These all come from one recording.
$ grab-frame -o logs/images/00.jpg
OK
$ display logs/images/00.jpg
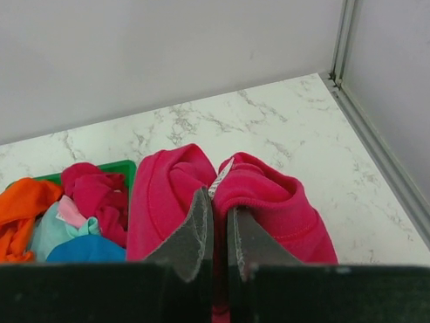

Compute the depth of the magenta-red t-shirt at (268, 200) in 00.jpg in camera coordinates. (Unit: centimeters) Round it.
14 centimeters
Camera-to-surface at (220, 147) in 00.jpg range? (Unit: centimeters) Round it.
72 centimeters
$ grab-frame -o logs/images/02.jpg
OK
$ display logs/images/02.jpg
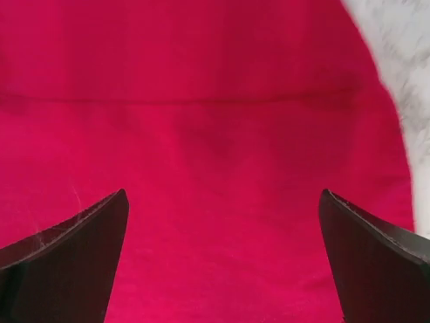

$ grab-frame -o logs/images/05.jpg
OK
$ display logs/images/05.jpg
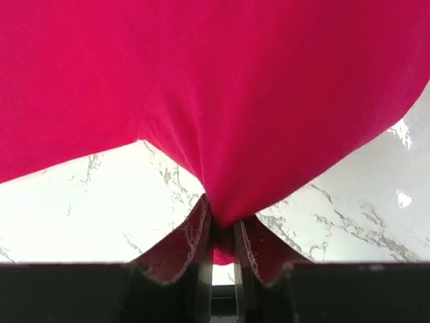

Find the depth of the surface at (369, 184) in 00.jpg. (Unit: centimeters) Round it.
62 centimeters
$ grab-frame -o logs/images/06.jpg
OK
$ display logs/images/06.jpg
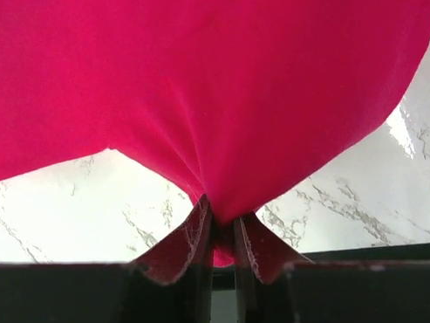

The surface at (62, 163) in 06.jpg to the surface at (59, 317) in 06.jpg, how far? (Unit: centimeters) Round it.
29 centimeters
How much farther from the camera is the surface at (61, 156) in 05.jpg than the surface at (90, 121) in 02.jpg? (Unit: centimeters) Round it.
7 centimeters
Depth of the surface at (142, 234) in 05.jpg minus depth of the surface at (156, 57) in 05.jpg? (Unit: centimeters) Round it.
6 centimeters
